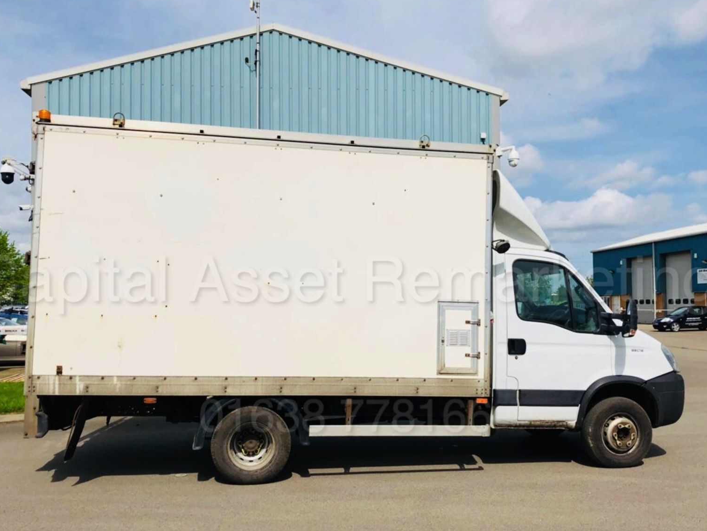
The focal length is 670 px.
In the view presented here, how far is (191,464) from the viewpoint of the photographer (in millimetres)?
7233

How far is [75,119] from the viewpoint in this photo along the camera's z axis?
6.15 meters

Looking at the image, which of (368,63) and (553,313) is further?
(368,63)

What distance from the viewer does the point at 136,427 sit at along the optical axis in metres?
9.41

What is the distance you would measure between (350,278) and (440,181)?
1.31 meters

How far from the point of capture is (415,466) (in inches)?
281

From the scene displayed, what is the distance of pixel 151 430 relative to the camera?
914 centimetres

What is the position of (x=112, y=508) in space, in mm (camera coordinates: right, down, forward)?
(-2045, 2064, 5622)

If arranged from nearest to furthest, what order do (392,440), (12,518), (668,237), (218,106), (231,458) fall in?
(12,518) → (231,458) → (392,440) → (218,106) → (668,237)

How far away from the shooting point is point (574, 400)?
6857 millimetres

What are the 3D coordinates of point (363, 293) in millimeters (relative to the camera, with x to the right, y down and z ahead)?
(98, 272, 6384)

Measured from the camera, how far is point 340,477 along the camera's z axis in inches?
263

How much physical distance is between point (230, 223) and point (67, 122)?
172cm

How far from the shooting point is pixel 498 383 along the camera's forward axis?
670cm

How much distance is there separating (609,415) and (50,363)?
5520mm

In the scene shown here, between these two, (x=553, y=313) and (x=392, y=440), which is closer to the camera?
(x=553, y=313)

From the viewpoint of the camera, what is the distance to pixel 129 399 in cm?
633

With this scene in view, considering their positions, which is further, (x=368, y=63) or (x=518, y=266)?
(x=368, y=63)

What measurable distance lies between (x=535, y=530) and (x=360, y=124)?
35.3 ft

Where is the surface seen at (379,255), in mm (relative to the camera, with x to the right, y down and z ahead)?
(246, -94, 6424)

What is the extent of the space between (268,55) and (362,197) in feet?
29.3

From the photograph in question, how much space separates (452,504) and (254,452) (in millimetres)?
1946

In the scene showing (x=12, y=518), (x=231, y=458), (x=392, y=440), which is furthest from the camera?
(x=392, y=440)
